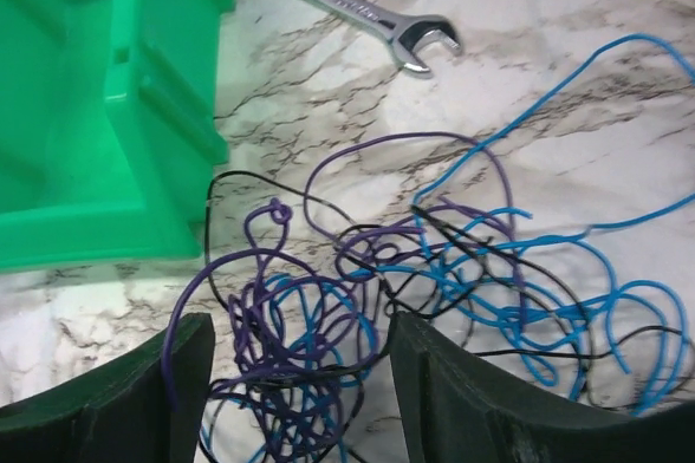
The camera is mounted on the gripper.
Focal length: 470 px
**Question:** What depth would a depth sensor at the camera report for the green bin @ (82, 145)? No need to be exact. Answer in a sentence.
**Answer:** Along the camera's viewing axis, the green bin is 0.25 metres out.

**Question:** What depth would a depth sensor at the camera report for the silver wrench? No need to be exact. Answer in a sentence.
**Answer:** Along the camera's viewing axis, the silver wrench is 0.21 metres out.

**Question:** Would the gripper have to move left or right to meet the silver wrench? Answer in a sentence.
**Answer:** For alignment with the silver wrench, the direction of travel is right.

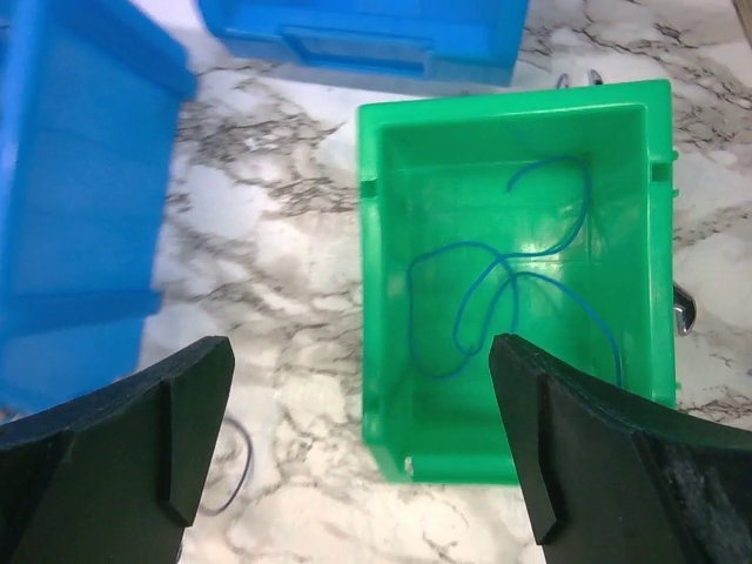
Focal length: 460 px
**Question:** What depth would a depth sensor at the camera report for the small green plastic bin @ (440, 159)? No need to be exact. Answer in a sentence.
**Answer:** Along the camera's viewing axis, the small green plastic bin @ (440, 159) is 0.24 metres out.

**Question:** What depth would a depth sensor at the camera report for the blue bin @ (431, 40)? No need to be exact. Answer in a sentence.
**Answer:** Along the camera's viewing axis, the blue bin @ (431, 40) is 0.21 metres out.

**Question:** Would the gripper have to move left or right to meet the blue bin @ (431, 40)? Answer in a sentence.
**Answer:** For alignment with the blue bin @ (431, 40), the direction of travel is right.

